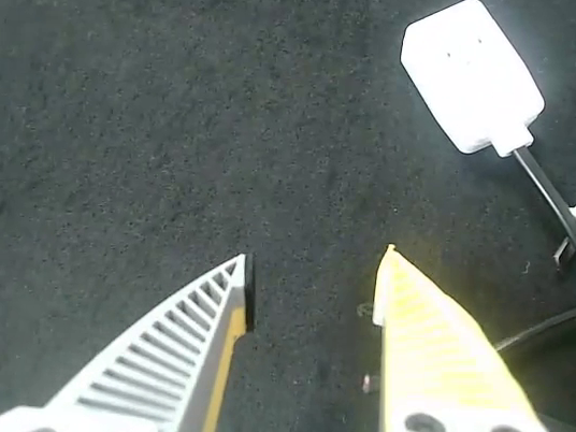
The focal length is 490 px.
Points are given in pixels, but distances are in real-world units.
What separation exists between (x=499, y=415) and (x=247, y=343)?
10.6 centimetres

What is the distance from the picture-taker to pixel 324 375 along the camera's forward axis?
167mm

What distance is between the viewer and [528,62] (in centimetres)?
18.6

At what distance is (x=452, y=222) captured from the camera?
175 millimetres

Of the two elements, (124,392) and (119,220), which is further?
(119,220)

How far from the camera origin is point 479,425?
0.076m

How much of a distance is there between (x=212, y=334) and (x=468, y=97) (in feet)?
0.388

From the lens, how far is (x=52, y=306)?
0.183m

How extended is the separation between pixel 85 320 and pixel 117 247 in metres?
0.029

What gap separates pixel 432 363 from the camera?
93 millimetres

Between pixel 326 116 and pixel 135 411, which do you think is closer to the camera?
pixel 135 411

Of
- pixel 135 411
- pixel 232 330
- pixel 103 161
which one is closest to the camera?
pixel 135 411

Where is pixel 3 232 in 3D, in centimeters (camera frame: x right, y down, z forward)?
(-11.3, 0.7, 19.3)

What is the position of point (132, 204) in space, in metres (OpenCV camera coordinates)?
(-0.061, -0.004, 0.190)

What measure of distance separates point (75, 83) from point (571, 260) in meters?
0.203

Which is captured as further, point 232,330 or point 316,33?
point 316,33

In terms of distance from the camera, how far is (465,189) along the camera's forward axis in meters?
0.177

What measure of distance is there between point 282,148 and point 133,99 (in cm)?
6.7

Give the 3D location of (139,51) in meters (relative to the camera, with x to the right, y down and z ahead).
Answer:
(-0.064, -0.071, 0.206)

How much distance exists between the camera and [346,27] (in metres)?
0.198

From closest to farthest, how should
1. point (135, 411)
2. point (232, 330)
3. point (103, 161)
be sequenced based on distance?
point (135, 411) → point (232, 330) → point (103, 161)

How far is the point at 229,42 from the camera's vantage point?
0.665ft

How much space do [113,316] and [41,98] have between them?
3.94 inches
